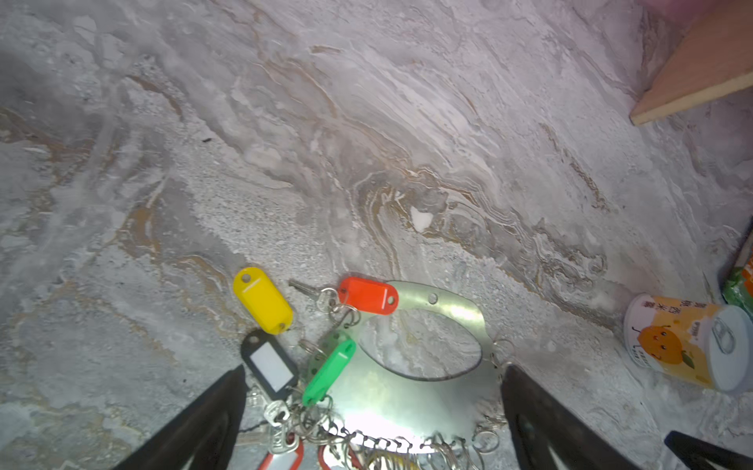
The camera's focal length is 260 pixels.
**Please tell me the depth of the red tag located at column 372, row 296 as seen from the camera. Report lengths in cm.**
20.1 cm

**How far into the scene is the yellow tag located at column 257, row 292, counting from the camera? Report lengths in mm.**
180 mm

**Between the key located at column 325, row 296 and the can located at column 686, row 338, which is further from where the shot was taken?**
the can

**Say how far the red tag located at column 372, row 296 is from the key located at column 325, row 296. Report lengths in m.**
0.035 m

